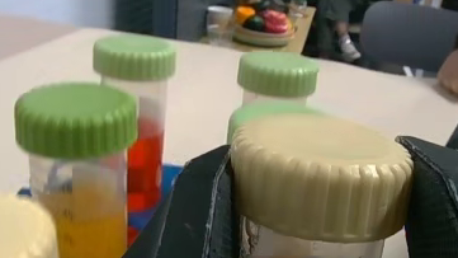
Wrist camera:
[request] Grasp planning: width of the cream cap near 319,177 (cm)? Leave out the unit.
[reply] 3.0
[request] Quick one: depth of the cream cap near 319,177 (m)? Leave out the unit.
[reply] 0.077
